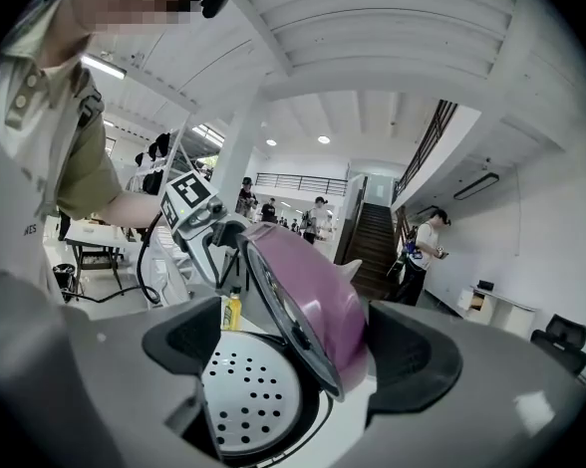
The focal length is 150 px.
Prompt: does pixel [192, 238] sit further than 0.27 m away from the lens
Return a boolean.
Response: false

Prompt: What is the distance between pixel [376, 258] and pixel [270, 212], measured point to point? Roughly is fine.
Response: 3.8 m

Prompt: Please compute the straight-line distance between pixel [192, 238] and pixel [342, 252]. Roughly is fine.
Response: 2.8 m

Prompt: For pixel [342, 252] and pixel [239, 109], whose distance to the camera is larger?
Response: pixel [342, 252]

